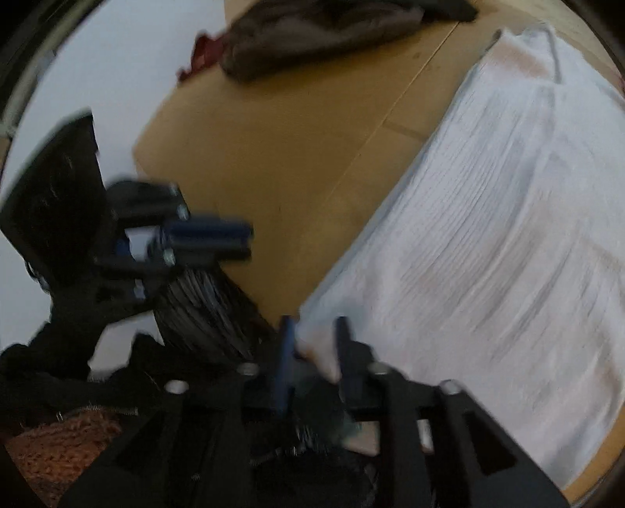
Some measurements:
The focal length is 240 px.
distance camera to the point at (385, 354) - 139 millimetres.
depth reading for the point at (342, 305) - 155 millimetres.
closer one (the point at (374, 308), the point at (220, 117)) - The point at (374, 308).
distance from camera to the point at (333, 298) - 158 millimetres.
the point at (356, 207)-the point at (441, 318) closer to camera - The point at (441, 318).
